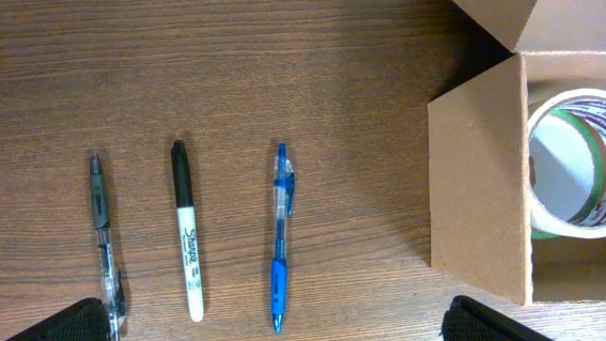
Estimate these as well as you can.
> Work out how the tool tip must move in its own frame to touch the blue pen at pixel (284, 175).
right: 3 mm, down: 32 mm, forward: 173 mm
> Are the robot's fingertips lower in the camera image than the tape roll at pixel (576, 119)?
yes
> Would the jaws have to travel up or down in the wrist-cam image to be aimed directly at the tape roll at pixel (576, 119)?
up
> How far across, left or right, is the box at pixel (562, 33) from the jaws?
right: 148 mm
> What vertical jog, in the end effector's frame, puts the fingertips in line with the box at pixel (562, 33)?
up: 68 mm
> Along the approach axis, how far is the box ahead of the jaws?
128 mm
